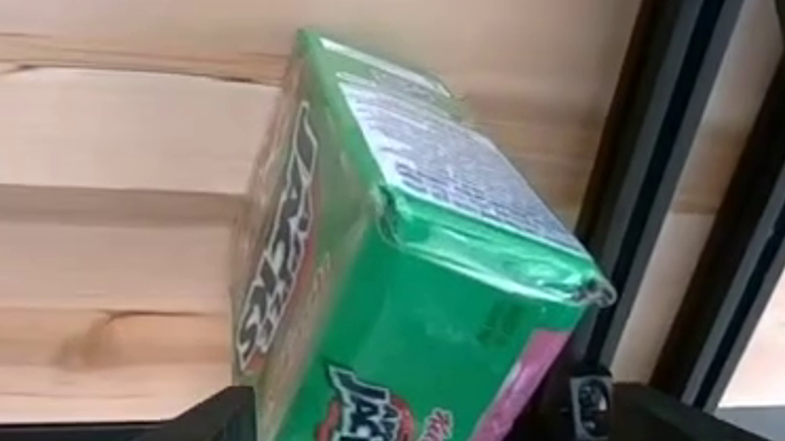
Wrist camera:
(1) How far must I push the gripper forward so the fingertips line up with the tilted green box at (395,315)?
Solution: 0.3 inches.
